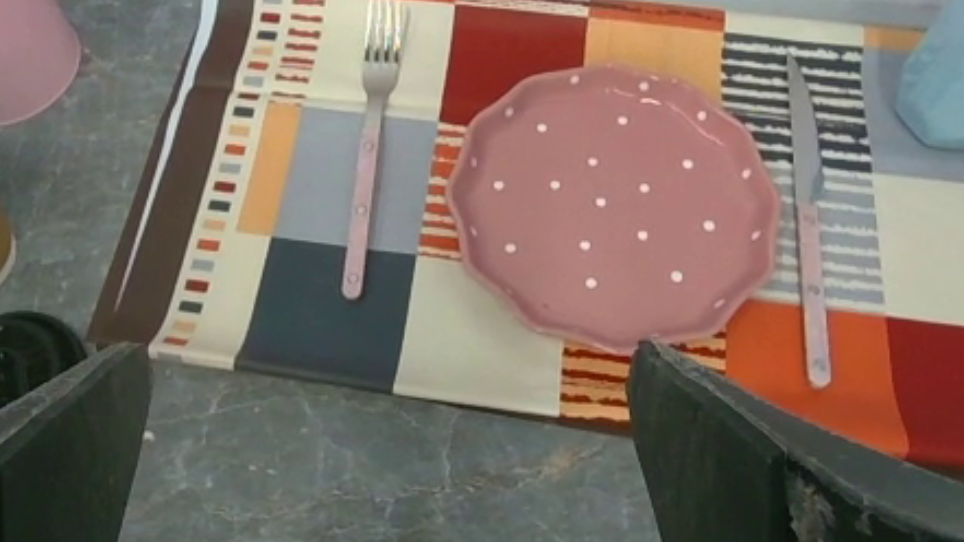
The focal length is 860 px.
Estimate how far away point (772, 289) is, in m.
0.504
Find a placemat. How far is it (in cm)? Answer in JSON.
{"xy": [962, 357], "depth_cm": 47.9}
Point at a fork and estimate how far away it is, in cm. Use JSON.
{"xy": [385, 33], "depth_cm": 59.6}
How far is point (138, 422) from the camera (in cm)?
14.6
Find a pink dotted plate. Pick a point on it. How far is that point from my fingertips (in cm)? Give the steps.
Where the fingertips would meet: pixel (387, 363), depth ≈ 14.9 cm
Pink dotted plate: pixel (613, 199), depth ≈ 52.6 cm
Ahead = object depth - fingertip depth = 52.6 - 14.9 = 37.7 cm
Right of the fingertips ≈ 13.4 cm
Down from the fingertips ≈ -4.8 cm
Total distance = √(ahead² + right² + down²) = √(37.7² + 13.4² + (-4.8)²) = 40.3 cm
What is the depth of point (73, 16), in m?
0.627
